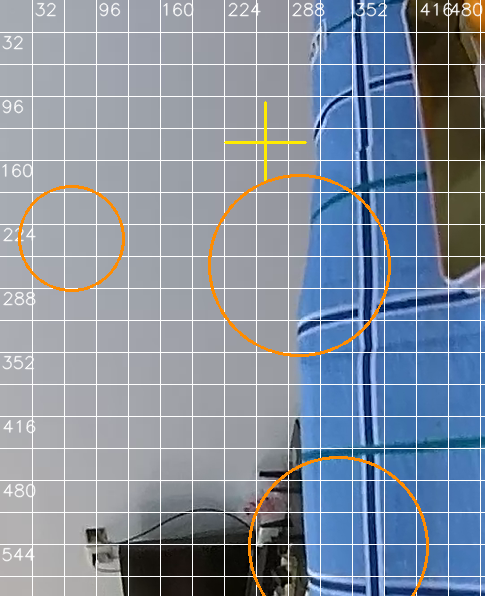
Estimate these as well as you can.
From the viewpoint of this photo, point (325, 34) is 38.8cm away.
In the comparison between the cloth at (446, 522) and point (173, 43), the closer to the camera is the cloth at (446, 522).
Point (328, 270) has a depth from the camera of 32.9cm.
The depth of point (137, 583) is 157.9cm.
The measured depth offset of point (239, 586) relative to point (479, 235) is 142.5cm.
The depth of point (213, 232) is 134.9cm.
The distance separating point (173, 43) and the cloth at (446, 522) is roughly 117.5cm.
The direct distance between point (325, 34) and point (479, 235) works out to 23.8cm.
